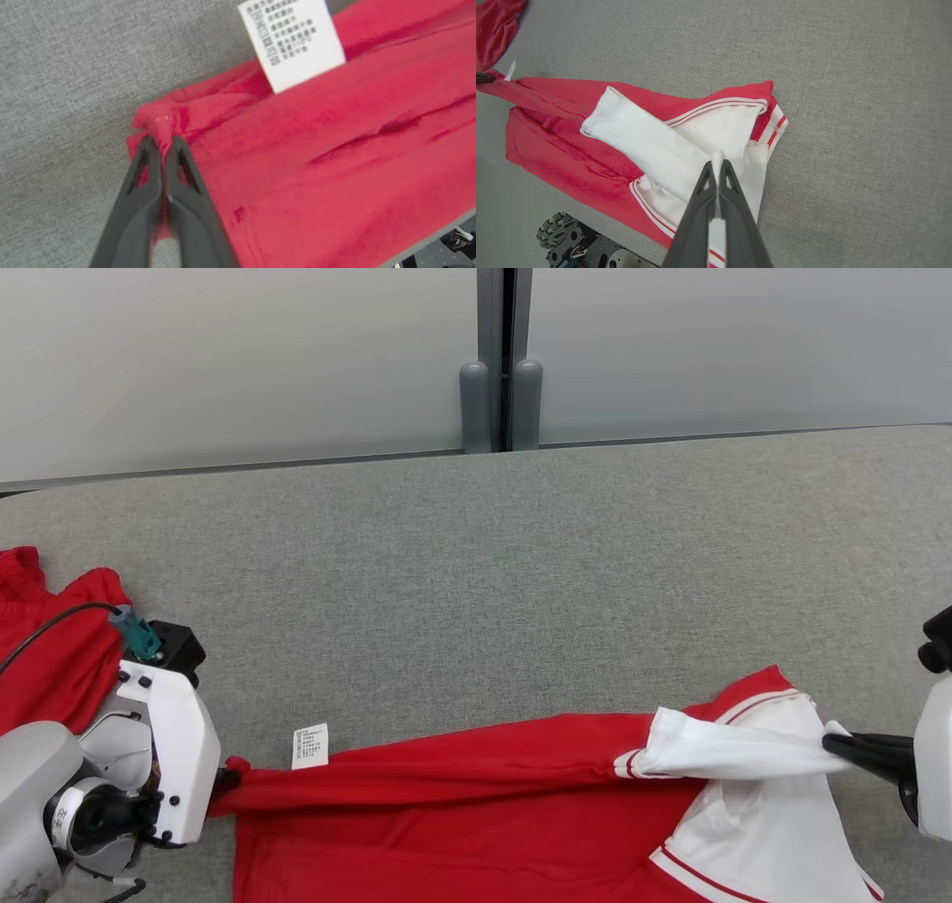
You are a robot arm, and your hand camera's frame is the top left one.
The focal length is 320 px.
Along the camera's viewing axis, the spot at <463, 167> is 20.6 centimeters out.
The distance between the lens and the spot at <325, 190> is 17.3 centimeters.
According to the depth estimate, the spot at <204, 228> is 7.1 centimeters from the camera.
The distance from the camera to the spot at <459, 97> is 19.3 centimeters.
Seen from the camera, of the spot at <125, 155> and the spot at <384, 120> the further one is the spot at <384, 120>.
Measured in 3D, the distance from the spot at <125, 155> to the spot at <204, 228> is 7.8 centimeters.
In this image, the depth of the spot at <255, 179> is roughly 15.2 centimeters.
